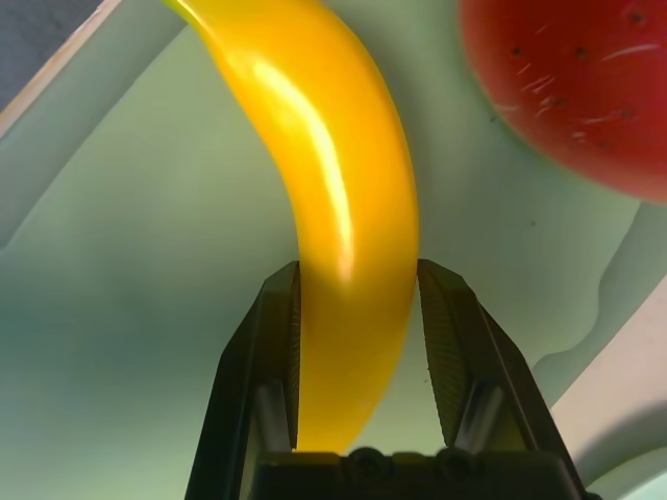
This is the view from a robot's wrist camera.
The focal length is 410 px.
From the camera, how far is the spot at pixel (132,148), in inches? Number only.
4.9

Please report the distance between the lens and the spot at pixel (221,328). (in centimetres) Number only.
14.3

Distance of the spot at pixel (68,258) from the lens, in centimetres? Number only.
12.7

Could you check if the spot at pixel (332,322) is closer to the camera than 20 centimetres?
Yes.

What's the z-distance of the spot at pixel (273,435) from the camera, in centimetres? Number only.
8.5

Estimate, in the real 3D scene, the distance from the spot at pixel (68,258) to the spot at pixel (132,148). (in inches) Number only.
1.6

